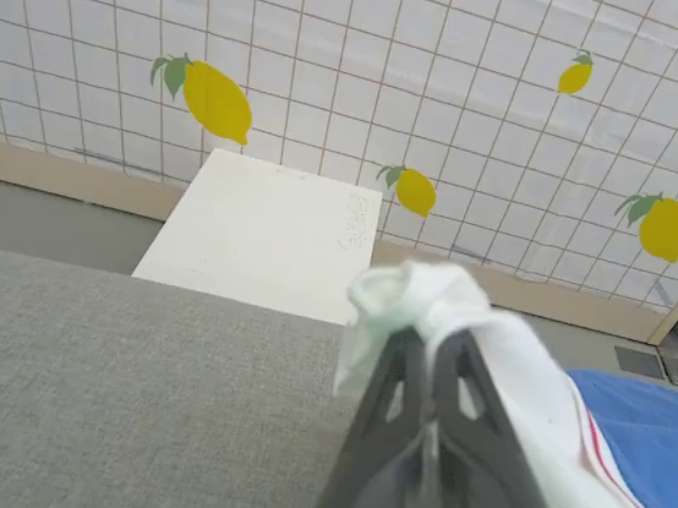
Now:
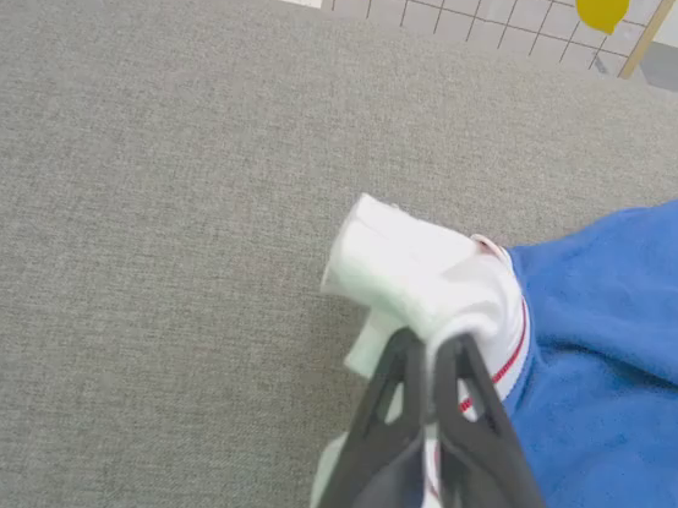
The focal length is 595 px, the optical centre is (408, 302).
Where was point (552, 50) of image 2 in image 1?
[611, 275]
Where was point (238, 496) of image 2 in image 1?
out of view
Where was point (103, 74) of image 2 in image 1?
out of view
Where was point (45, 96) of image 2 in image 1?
out of view
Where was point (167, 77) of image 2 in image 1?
out of view
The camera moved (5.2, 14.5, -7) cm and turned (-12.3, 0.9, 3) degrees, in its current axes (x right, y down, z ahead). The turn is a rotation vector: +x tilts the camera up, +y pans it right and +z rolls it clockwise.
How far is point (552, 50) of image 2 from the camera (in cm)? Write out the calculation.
Match in image 1: (611, 275)
Lens distortion: small
Without the rotation = (611, 275) rotated by (12.3, -0.9, -3) degrees = (602, 133)
Parallax in y = 133 - 50 = 83 px
Pixels from centre = 133 - 302 = -169 px
Depth = (focal length * move down - pixels from centre * move ahead) / parallax = (595 * 14.5 - (-169) * (-7)) / 83 = (8627.5 - 1183) / 83 = 7444.5 / 83 = 89.7 cm
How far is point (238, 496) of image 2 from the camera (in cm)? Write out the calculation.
Match in image 1: out of view, so can't triangulate
Estimated depth: about 17.4 cm
